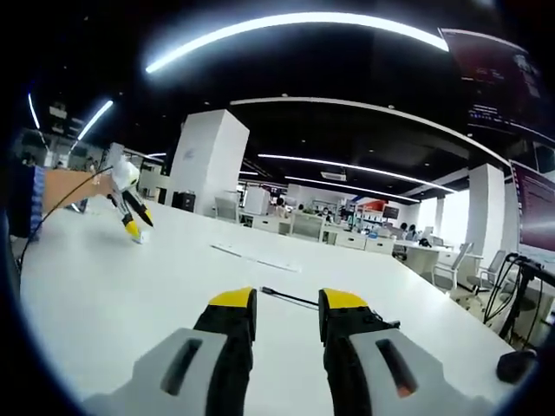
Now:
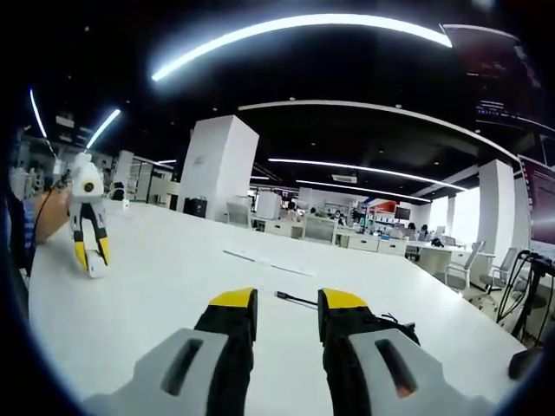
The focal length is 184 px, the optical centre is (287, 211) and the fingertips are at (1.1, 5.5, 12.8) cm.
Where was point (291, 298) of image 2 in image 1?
[277, 293]
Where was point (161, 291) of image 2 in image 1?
[151, 286]
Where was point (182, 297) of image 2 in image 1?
[171, 292]
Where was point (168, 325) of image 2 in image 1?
[160, 323]
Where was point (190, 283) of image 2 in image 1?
[178, 278]
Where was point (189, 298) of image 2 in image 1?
[179, 294]
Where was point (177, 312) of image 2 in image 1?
[168, 309]
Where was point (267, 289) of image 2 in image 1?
[257, 285]
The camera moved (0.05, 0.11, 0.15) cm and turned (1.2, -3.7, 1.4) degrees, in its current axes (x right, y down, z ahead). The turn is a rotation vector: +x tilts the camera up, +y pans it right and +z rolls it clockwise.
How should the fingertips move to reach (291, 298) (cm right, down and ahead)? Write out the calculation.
Same point in image 1: (277, 293)
Lens distortion: small
Without the rotation = (277, 293) rotated by (-1.2, 3.7, -1.4) degrees = (291, 298)
Shift in x = 291 - 291 = 0 px, too small to triangulate
Depth by eye: about 31.6 cm
Right of the camera: about 0.8 cm
Down from the camera: about 16.2 cm
From the fingertips = (right, down, depth) - fingertips = (0.8, 16.2, 31.6) - (1.1, 5.5, 12.8) = (-0.3, 10.7, 18.8) cm
Would the fingertips close on that exact spot? no
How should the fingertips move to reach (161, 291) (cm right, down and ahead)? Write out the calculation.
Same point in image 1: (151, 286)
Lens distortion: too large to triangulate
Depth by eye: about 22.5 cm
Right of the camera: about -20.4 cm
Down from the camera: about 13.0 cm
From the fingertips = (right, down, depth) - fingertips = (-20.4, 13.0, 22.5) - (1.1, 5.5, 12.8) = (-21.5, 7.5, 9.7) cm
Would the fingertips close on that exact spot? no
